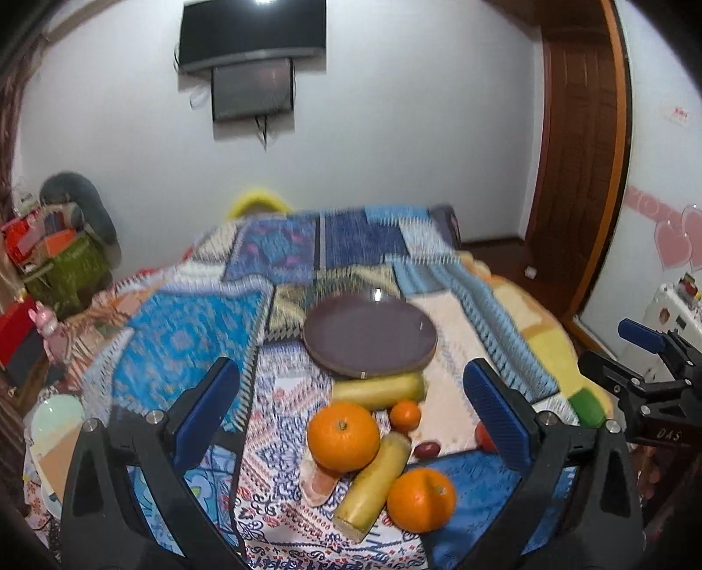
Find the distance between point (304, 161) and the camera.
Approx. 1300 millimeters.
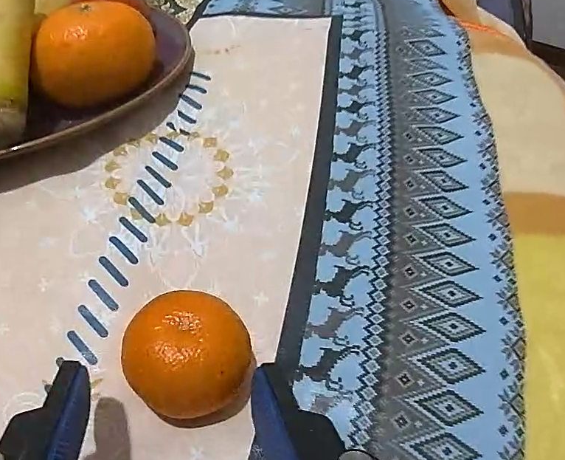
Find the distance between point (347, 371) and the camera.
Approx. 139 millimeters.
